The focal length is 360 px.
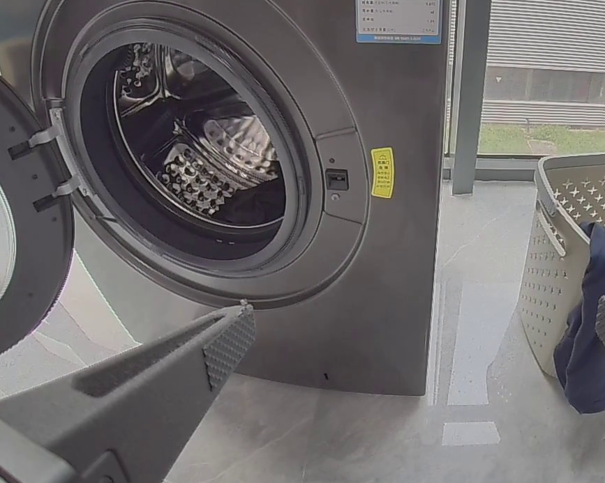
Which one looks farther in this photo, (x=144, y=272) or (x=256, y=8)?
(x=144, y=272)

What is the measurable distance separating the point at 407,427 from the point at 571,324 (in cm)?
32.5

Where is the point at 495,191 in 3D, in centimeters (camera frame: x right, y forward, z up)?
(58.6, 101.2, 13.4)

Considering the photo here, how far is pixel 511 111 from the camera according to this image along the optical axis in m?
0.945

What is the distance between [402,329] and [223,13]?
1.391ft

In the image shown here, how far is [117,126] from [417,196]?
431mm

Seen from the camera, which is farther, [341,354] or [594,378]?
[341,354]

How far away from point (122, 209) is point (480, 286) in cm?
71.3

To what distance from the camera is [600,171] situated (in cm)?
50.2

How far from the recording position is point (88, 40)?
0.344 meters

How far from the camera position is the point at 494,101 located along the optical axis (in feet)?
3.084

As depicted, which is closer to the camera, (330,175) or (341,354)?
(330,175)

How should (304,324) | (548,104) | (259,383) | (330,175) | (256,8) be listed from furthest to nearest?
(548,104) → (259,383) → (304,324) → (330,175) → (256,8)

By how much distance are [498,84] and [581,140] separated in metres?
0.378

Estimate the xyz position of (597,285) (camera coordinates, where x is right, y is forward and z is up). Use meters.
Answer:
(0.336, 0.347, -0.076)

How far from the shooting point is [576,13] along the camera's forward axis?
675mm

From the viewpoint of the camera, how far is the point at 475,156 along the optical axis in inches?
36.87

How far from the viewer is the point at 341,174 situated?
1.136 feet

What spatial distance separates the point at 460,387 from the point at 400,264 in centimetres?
37.9

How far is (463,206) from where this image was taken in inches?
38.96

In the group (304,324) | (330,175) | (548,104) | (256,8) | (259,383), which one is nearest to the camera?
(256,8)

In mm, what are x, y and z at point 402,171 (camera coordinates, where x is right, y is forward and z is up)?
(89, 316, 61)

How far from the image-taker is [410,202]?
1.106 ft
